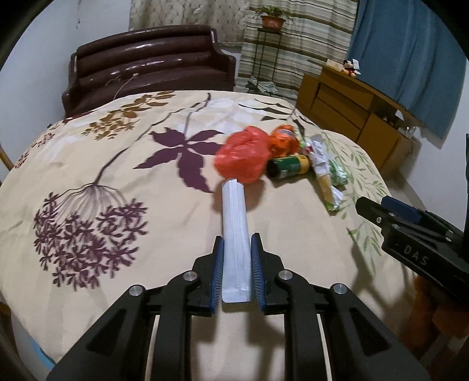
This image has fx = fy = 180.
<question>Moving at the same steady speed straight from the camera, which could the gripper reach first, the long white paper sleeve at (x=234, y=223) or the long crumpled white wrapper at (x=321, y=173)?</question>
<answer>the long white paper sleeve</answer>
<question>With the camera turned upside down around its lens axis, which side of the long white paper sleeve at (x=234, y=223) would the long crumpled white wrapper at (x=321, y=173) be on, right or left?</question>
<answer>left</answer>
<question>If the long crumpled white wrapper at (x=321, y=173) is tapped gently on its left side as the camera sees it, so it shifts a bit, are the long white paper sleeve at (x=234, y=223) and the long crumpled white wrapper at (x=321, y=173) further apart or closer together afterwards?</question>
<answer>further apart</answer>
